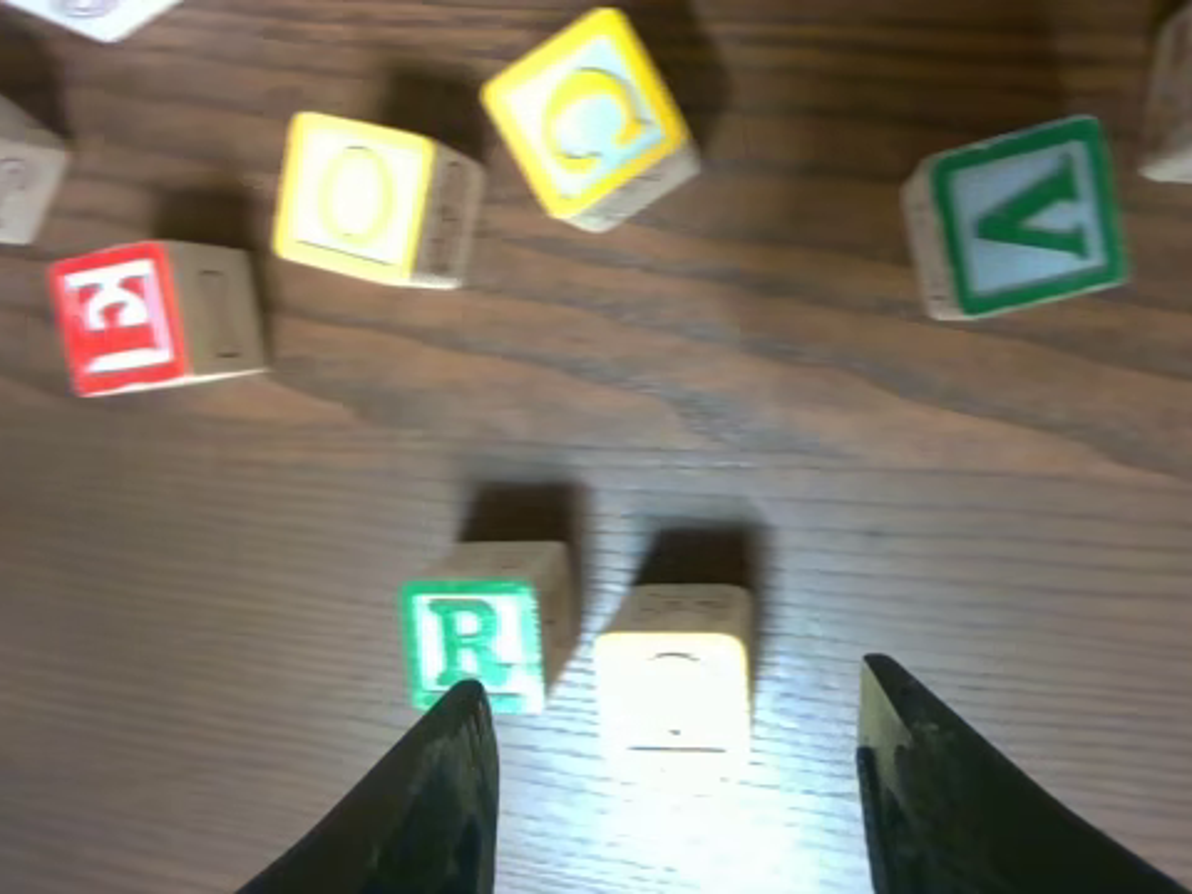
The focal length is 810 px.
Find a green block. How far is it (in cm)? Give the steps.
Position in the image: (1011, 207)
Opposite edges: (996, 140), (1034, 304)
Span in pixels = √((1034 - 996)² + (304 - 140)²) = 168 px
Physical span ≈ 3.0 cm
Depth = focal length · physical span / span in pixels = 810 · 3.0 / 168 = 14.5 cm
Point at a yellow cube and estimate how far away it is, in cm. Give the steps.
Position in the image: (579, 103)
Opposite edges: (521, 165), (662, 85)
Span in pixels = √((662 - 521)² + (165 - 85)²) = 162 px
Physical span ≈ 3.0 cm
Depth = focal length · physical span / span in pixels = 810 · 3.0 / 162 = 15.0 cm
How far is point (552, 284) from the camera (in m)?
0.188
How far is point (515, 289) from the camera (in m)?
0.189
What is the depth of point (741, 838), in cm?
20.0
